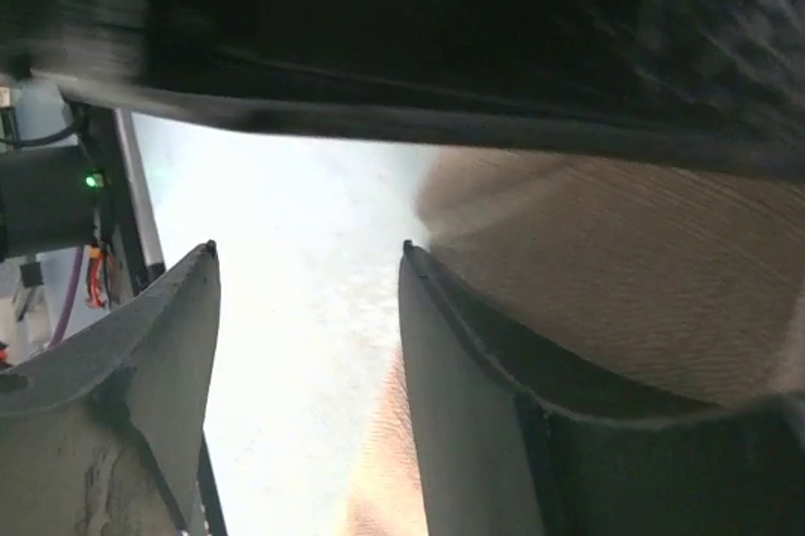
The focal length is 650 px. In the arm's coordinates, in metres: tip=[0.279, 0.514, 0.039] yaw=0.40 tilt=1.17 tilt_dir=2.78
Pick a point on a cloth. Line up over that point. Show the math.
Cloth: at (735, 287)
Where the gripper would land: (392, 237)
Gap right in the picture: about 0.081 m
Gap up in the picture: about 0.014 m (as if seen from straight overhead; perspective puts the point's pixel below the landing spot)
Picture right, in the arm's axes = (cos(yaw), sin(yaw)) = (cos(0.40), sin(0.40)) = (0.921, 0.389)
Picture up, in the arm's axes = (-sin(yaw), cos(yaw)) = (-0.389, 0.921)
Move = gap right * picture right + gap up * picture up = 0.081 * (0.921, 0.389) + 0.014 * (-0.389, 0.921) = (0.069, 0.044) m
Goal = tip + move = (0.279, 0.514) + (0.069, 0.044) = (0.348, 0.558) m
Distance to move = sqrt(0.069^2 + 0.044^2) = 0.082 m
Lined up before moving (within 0.02 m)? 0.082 >= 0.02, so no
